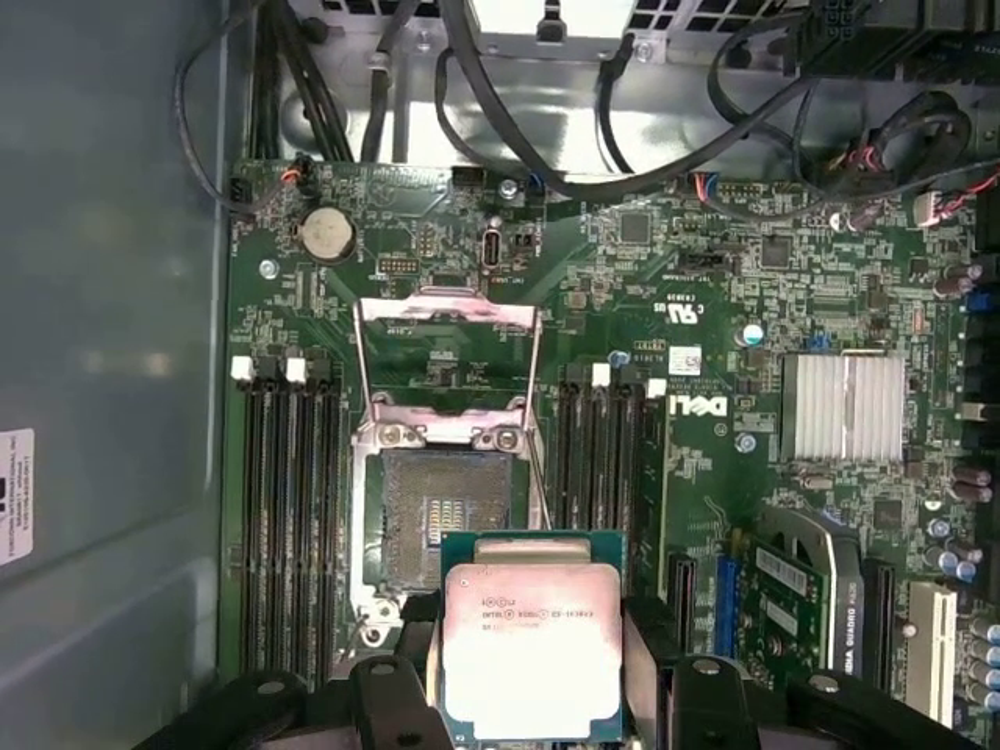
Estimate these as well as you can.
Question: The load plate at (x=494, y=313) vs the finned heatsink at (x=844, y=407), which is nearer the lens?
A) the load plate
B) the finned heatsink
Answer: A) the load plate

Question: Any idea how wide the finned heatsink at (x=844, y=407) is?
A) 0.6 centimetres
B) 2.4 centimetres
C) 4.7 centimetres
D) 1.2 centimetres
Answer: C) 4.7 centimetres

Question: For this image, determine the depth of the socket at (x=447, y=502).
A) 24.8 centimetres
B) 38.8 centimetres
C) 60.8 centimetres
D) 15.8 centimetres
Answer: A) 24.8 centimetres

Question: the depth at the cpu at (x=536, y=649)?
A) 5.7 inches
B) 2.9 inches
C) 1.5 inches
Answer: A) 5.7 inches

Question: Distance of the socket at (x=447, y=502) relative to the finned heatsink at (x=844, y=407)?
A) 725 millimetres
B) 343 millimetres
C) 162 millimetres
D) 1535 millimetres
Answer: C) 162 millimetres

